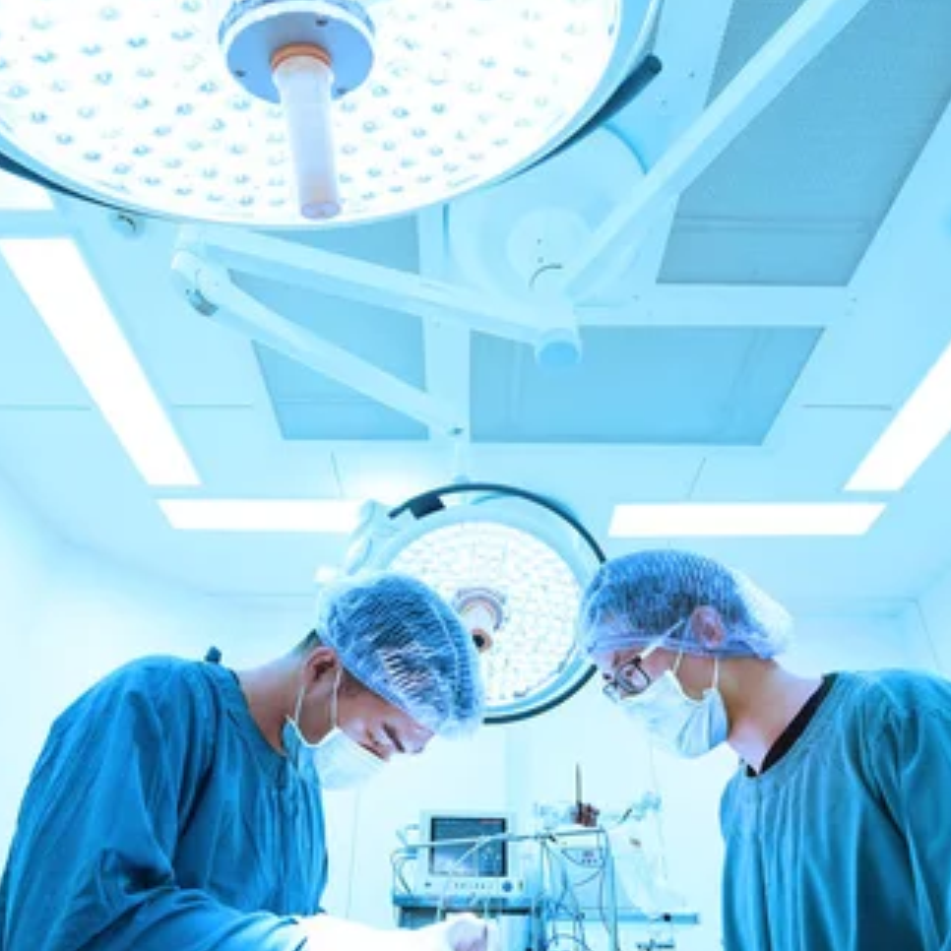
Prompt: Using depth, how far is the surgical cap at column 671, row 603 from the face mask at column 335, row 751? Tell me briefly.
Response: 0.460 metres

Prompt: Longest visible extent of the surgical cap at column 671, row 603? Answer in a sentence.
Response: That's around 0.257 metres.

